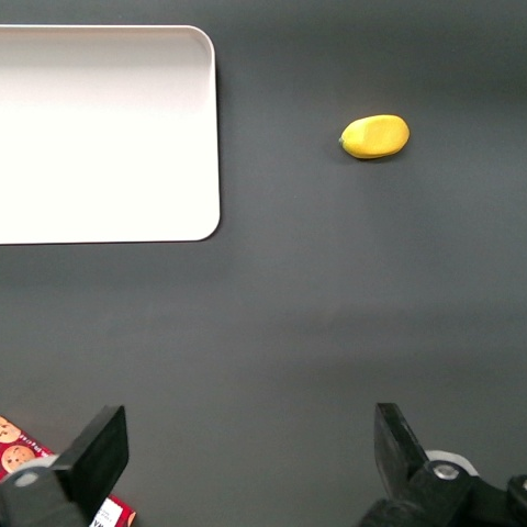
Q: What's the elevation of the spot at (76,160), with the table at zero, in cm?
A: 0.0cm
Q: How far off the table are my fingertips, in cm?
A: 41.6cm
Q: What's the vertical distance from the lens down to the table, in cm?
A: 57.2cm
